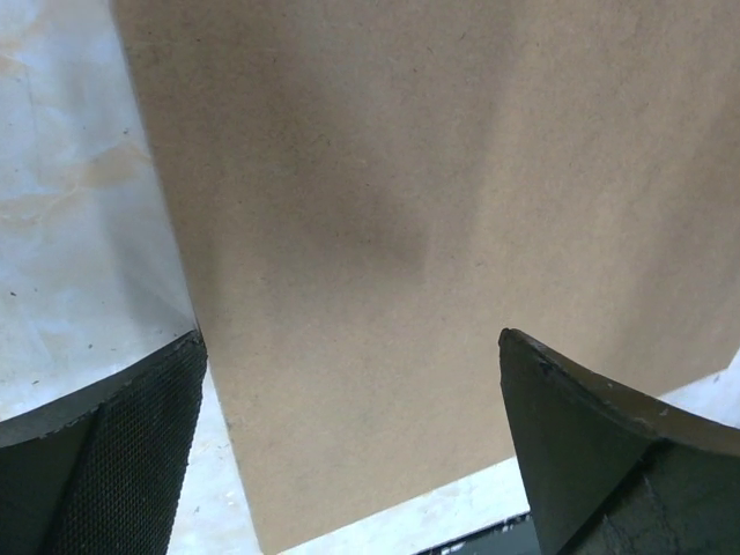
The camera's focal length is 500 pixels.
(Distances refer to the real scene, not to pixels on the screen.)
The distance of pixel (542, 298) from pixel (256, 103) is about 14.1 centimeters.
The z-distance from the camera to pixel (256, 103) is 11.8 centimeters.
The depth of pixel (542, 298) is 20.6 centimeters.
